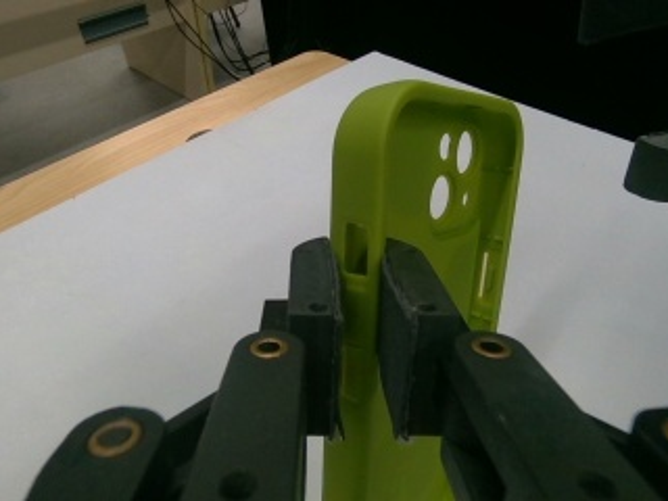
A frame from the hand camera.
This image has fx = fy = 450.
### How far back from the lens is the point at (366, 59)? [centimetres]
55.4 cm

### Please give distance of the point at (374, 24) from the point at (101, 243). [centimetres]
132.5 cm

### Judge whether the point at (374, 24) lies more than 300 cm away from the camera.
Nope

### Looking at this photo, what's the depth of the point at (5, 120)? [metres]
1.594 m

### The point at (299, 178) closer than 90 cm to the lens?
Yep

